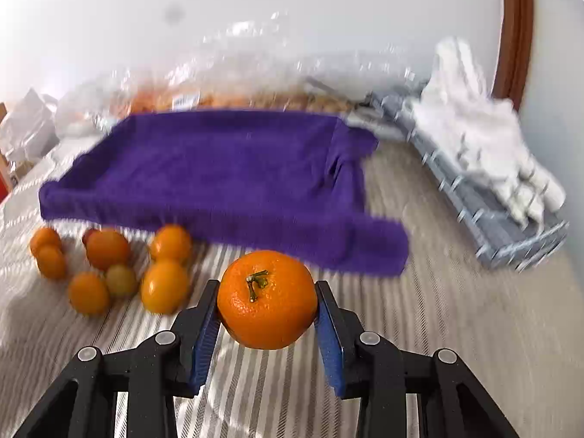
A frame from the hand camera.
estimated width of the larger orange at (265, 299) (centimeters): 3.9
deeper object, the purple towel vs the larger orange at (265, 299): purple towel
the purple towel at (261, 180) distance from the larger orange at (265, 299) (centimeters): 19.5
